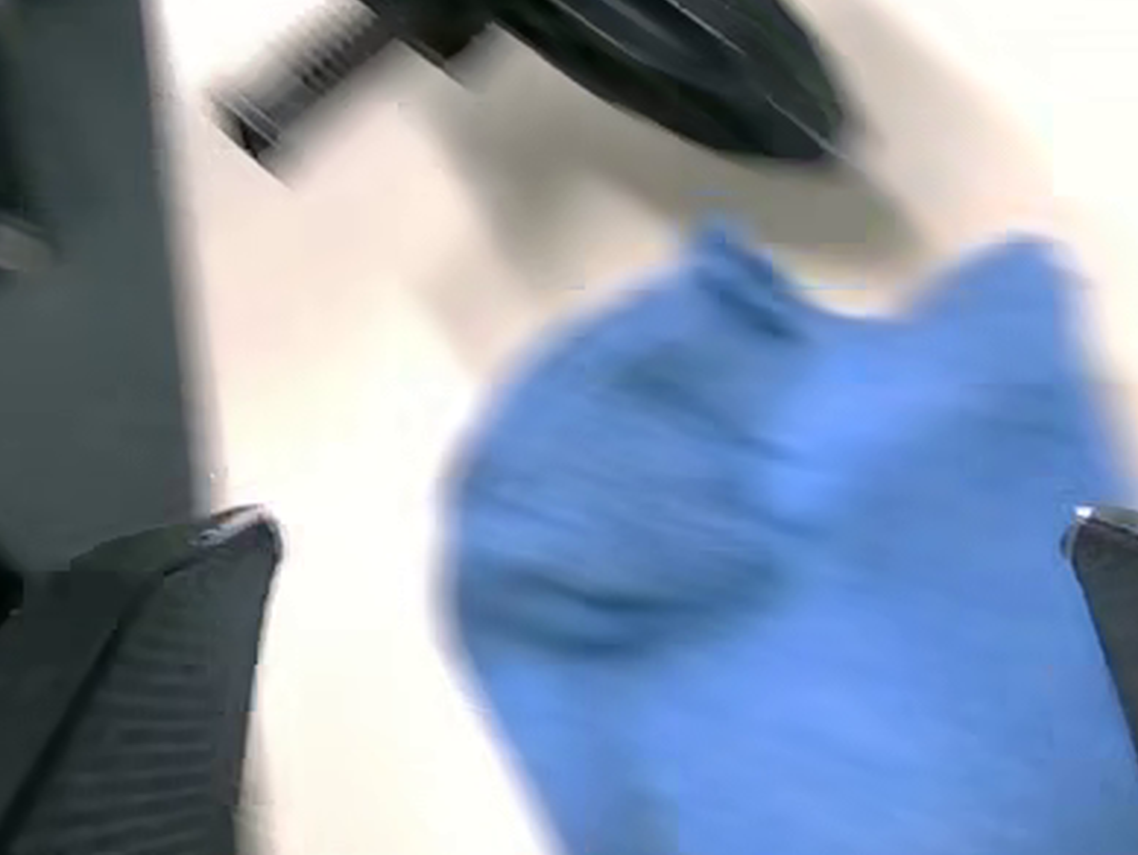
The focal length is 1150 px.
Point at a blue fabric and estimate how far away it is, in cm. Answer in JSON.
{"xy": [776, 633], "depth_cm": 16.5}
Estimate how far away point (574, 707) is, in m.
0.17
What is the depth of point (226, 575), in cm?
9.0
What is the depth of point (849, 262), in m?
0.21
